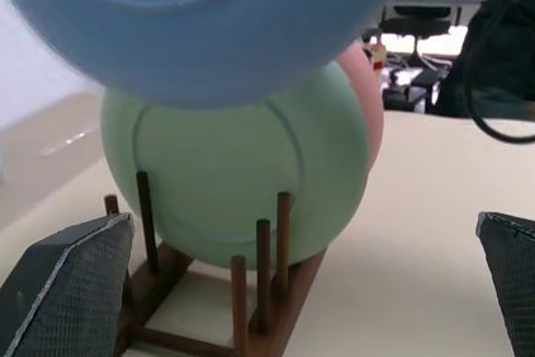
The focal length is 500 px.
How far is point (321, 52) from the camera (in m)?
0.193
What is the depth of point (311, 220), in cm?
31.8
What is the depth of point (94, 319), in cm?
8.0
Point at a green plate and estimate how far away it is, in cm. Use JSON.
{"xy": [218, 165], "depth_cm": 31.8}
